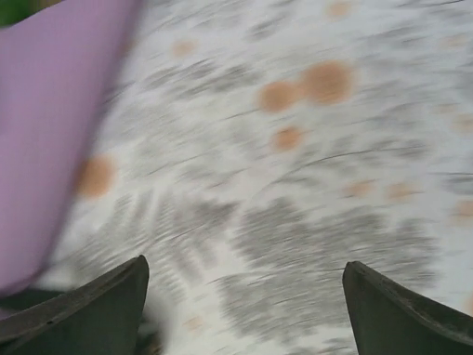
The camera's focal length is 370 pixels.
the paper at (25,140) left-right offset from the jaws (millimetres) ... left 176
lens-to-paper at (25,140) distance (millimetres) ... 287
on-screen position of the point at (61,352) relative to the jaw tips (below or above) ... below
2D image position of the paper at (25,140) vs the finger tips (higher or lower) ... higher
